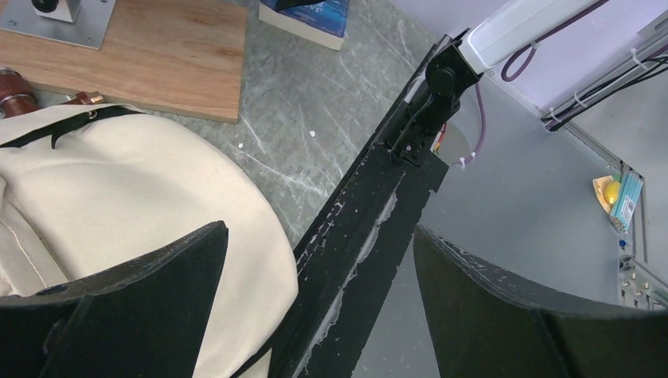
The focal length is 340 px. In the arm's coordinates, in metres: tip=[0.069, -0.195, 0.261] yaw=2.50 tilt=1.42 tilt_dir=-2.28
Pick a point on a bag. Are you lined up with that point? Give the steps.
Bag: at (114, 185)
Where the gripper would land if lowered straight down: (247, 306)
Offset right in the image ≈ -0.132 m
Offset up in the image ≈ 0.097 m
Image right, in the arm's axes = (cos(yaw), sin(yaw)) = (cos(2.50), sin(2.50)) = (-0.801, 0.598)
Image up, in the arm's axes = (-sin(yaw), cos(yaw)) = (-0.598, -0.801)
Move = offset right × image right + offset up × image up = -0.132 × (-0.801, 0.598) + 0.097 × (-0.598, -0.801) = (0.048, -0.157) m
Goal = tip + move = (0.069, -0.195) + (0.048, -0.157) = (0.117, -0.352) m
Length of the move = √(0.048² + (-0.157)²) = 0.164 m
Lined up (within 0.02 m)? 0.164 ≥ 0.02, so no
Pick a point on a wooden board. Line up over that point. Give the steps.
Wooden board: at (165, 67)
Where the gripper would land if lowered straight down: (247, 306)
Offset right in the image ≈ -0.136 m
Offset up in the image ≈ 0.296 m
Image right, in the arm's axes = (cos(yaw), sin(yaw)) = (cos(2.50), sin(2.50)) = (-0.801, 0.598)
Image up, in the arm's axes = (-sin(yaw), cos(yaw)) = (-0.598, -0.801)
Move = offset right × image right + offset up × image up = -0.136 × (-0.801, 0.598) + 0.296 × (-0.598, -0.801) = (-0.068, -0.318) m
Goal = tip + move = (0.069, -0.195) + (-0.068, -0.318) = (0.001, -0.513) m
Length of the move = √((-0.068)² + (-0.318)²) = 0.325 m
Lined up to begin with (within 0.02 m)? 0.325 ≥ 0.02, so no
